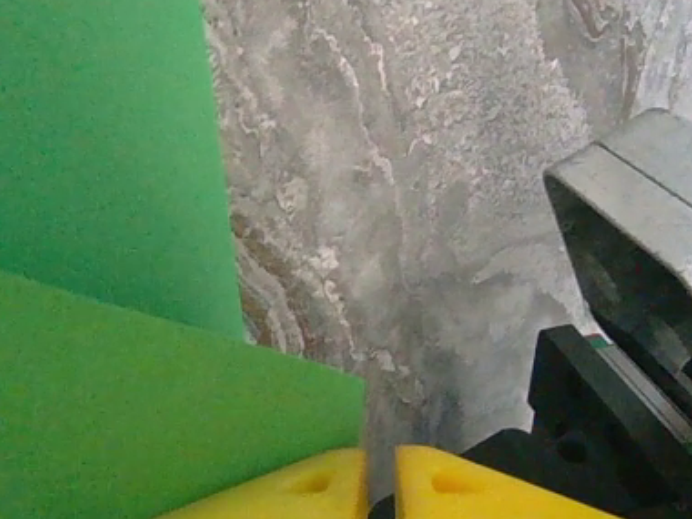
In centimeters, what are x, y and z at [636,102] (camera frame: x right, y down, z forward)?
(9.5, -5.1, 22.7)

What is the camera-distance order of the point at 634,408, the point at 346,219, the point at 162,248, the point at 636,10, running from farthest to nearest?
the point at 636,10
the point at 634,408
the point at 346,219
the point at 162,248

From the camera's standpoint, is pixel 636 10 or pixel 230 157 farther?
pixel 636 10

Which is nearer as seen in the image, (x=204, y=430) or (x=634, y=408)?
(x=204, y=430)

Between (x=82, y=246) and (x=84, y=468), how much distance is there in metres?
0.024

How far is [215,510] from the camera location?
7.4 cm

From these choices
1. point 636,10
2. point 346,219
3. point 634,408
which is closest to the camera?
point 346,219

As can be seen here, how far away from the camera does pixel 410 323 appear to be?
0.495 feet

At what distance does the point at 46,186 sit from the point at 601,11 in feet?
0.527

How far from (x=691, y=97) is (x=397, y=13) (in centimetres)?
20.4

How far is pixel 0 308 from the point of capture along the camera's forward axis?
63 millimetres

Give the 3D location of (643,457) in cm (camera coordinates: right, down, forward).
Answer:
(5.7, 3.8, 13.7)

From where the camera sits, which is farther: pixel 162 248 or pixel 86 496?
pixel 162 248

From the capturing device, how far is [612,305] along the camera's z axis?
126 millimetres

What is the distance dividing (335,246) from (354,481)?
5.2 cm

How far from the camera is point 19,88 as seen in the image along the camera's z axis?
0.071 m

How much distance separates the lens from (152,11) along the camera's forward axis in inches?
3.22

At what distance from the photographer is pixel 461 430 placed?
18.4cm

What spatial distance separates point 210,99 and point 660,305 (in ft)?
0.237

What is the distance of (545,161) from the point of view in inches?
7.21

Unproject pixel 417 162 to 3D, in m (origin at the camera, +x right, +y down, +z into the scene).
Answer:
(0.014, -0.019, 0.137)

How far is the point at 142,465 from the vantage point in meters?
0.073

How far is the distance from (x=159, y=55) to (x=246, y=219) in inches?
1.15
